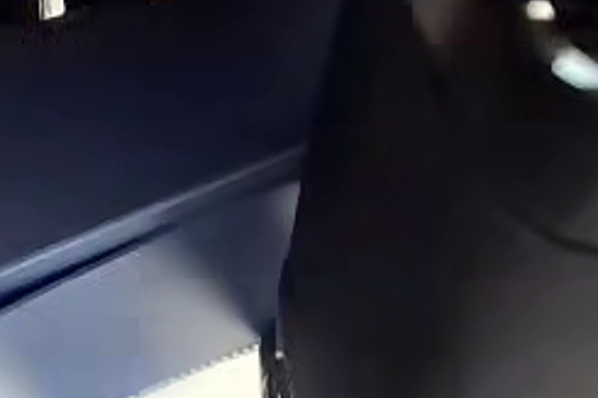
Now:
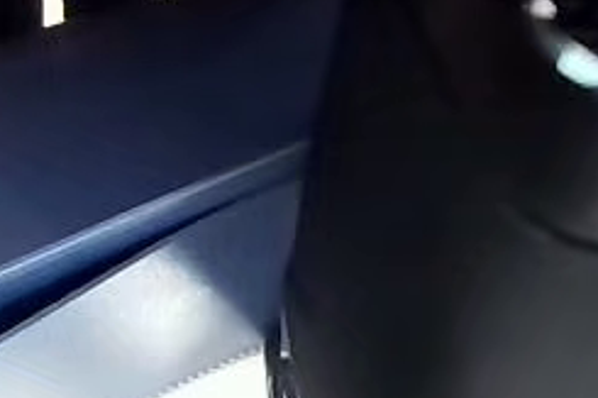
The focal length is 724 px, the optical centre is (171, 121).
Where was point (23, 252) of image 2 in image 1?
moved
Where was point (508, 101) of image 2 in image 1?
on the gripper
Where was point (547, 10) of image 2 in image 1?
on the gripper
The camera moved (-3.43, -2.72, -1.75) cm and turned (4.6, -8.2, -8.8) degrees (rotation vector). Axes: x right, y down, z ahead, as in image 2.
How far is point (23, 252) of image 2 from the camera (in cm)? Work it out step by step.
In image 1: it moved, so can't triangulate
Depth ~ 7.6 cm
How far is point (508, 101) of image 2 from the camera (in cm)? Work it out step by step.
In image 1: it moves with the camera, so can't triangulate
Depth ~ 4.4 cm
